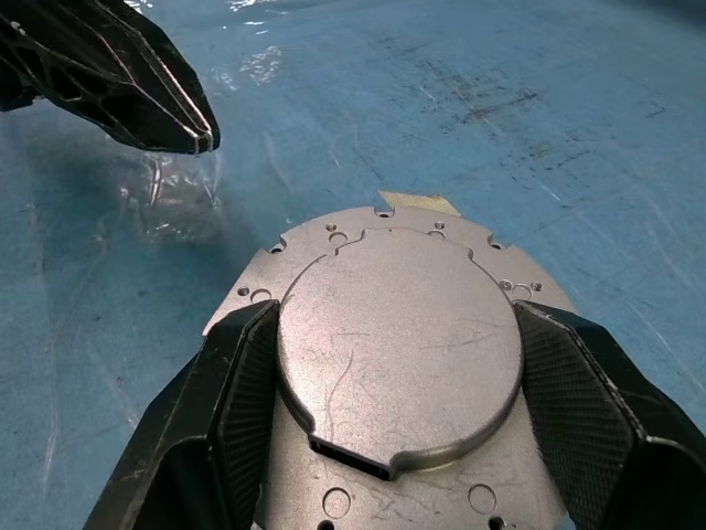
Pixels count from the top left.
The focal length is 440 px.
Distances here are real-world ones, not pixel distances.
Query: how far the point at 419,260 from the point at 49,374
Reply in plain English.
Result: Roughly 12.3 cm.
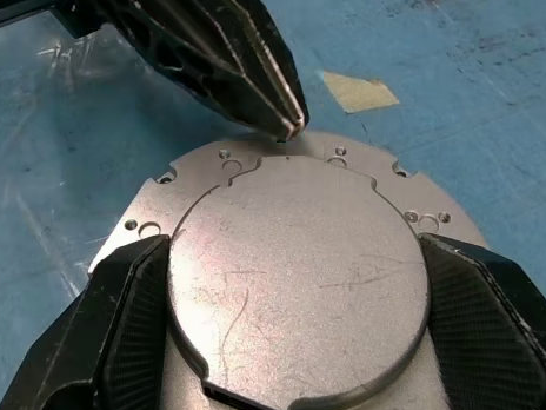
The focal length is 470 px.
Query: how far the point at 262,245 from the point at 128,101
Reply in plain English.
Result: Roughly 11.4 cm.
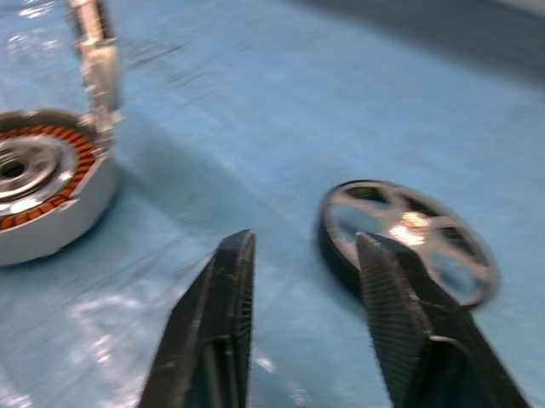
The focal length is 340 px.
Query: how far the point at 411,265 from the point at 37,138
Reply in plain English.
Result: Roughly 19.9 cm.
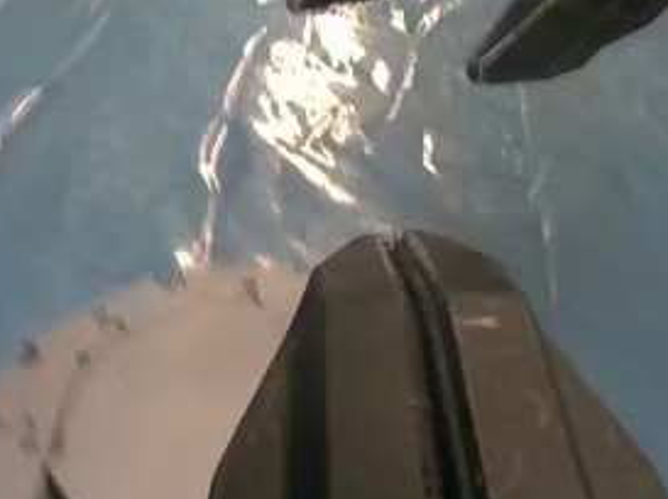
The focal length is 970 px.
Query: how far the point at 260,125 from the point at 228,162
Reply in plain English.
Result: Roughly 2.4 cm.
